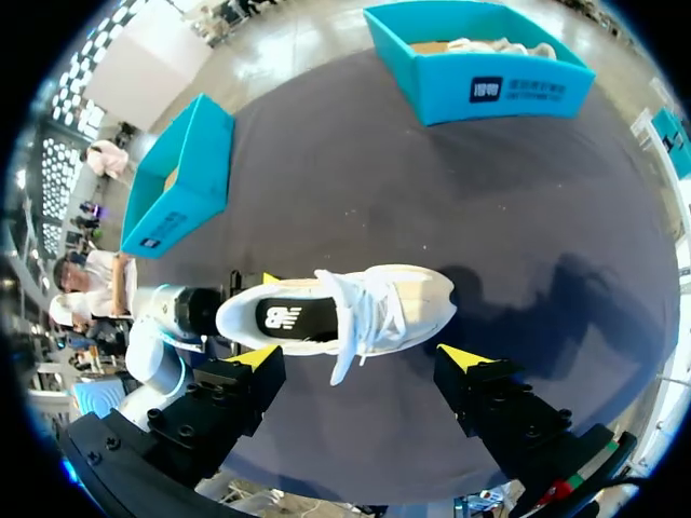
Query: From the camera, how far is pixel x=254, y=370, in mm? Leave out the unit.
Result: 81
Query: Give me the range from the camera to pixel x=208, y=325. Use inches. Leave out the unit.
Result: 10.2
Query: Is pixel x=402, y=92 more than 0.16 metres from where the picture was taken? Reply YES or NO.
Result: YES.
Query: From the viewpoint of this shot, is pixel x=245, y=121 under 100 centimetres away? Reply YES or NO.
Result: YES.
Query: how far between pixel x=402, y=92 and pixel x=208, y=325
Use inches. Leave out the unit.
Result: 19.8
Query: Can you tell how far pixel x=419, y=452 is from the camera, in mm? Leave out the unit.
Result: 250
